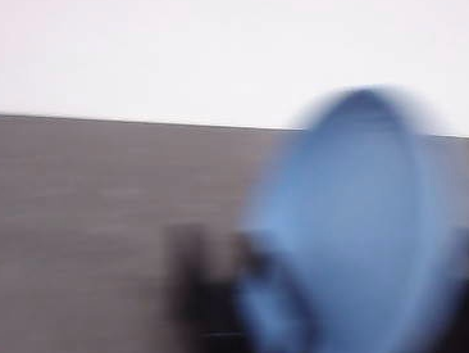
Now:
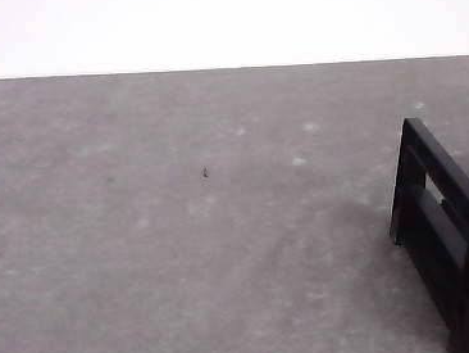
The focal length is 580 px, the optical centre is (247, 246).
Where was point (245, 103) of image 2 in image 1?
[63, 160]
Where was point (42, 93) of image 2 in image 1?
out of view
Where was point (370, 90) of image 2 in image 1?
[182, 157]
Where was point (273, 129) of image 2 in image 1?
[86, 192]
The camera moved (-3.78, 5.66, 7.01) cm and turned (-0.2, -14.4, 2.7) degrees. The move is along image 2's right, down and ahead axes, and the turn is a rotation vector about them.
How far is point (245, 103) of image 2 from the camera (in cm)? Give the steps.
Same point in image 1: (63, 160)
Lens distortion: small
Corrected for the turn = (63, 160) rotated by (0.2, 14.4, -2.7) degrees = (211, 167)
Shift in y = 167 - 103 = 64 px
Pixels from centre = 167 - 246 = -79 px
Depth = (focal length · move down - pixels from centre · move ahead) / shift = (580 · 5.66 - (-79) · 7.01) / 64 = (3282.8 - (-553.79)) / 64 = 3836.59 / 64 = 59.9 cm
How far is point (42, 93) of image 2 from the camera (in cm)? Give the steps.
Same point in image 1: out of view, so can't triangulate
Depth ≈ 65.6 cm
